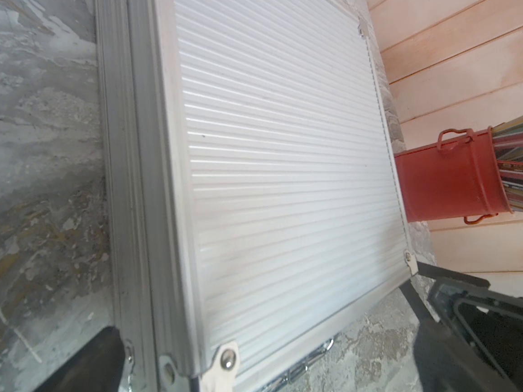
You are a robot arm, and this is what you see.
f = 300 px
Operator: Is the red bucket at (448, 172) leftward or rightward of the gripper?
(a) left
(b) right
Robot: b
Operator: How far should the end effector advance along its axis to be level with the red bucket?
(a) 11.4 centimetres
(b) 50.5 centimetres
(c) 24.0 centimetres
Robot: c
